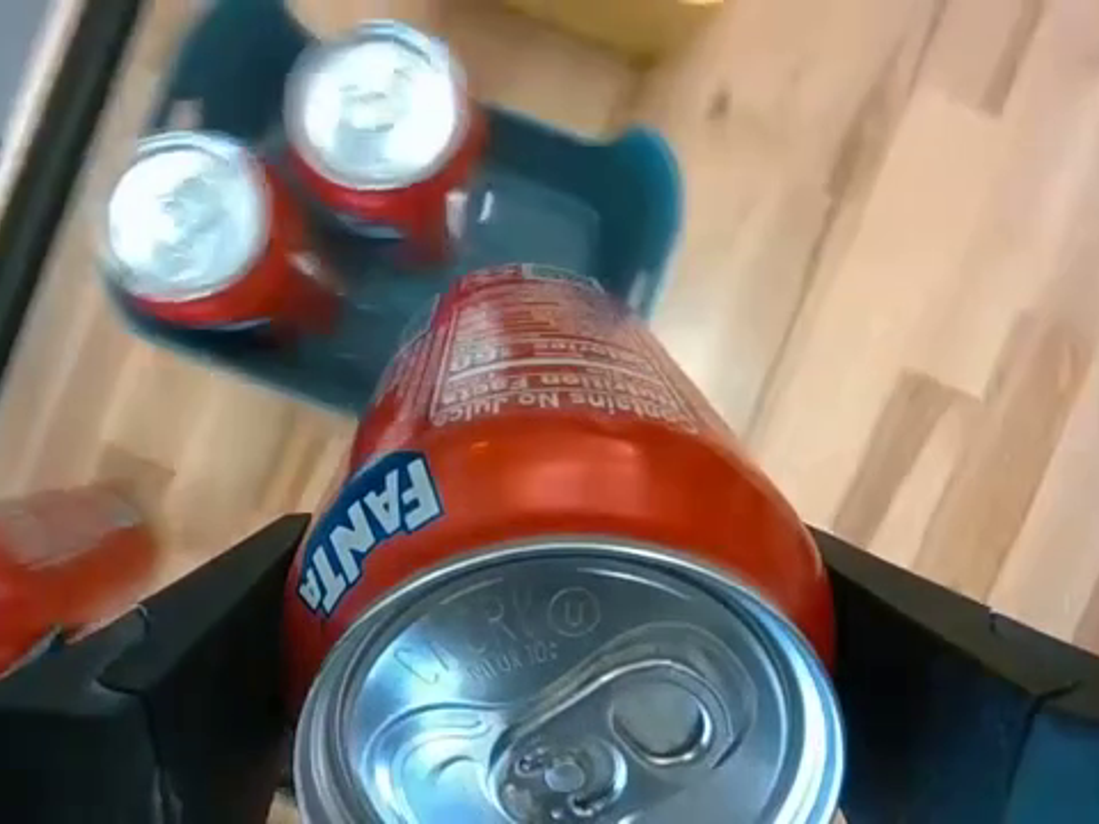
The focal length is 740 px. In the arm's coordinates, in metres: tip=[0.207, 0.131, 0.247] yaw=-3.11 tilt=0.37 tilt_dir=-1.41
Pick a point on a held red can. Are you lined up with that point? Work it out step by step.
Held red can: pixel (571, 571)
Where the gripper would land: (542, 548)
Error right in the image ≈ 0.001 m
Error up in the image ≈ 0.005 m (measured parallel to the ground, though from here the point appears below the landing spot)
Image right, in the arm's axes = (cos(yaw), sin(yaw)) = (cos(-3.11), sin(-3.11)) = (-1.000, -0.032)
Image up, in the arm's axes = (-sin(yaw), cos(yaw)) = (0.032, -1.000)
Move = error right × image right + error up × image up = 0.001 × (-1.000, -0.032) + 0.005 × (0.032, -1.000) = (-0.001, -0.005) m
Target = tip + move = (0.207, 0.131) + (-0.001, -0.005) = (0.206, 0.126) m
Length of the move = √((-0.001)² + (-0.005)²) = 0.005 m
Lined up (within 0.02 m)? 0.005 < 0.02, so yes
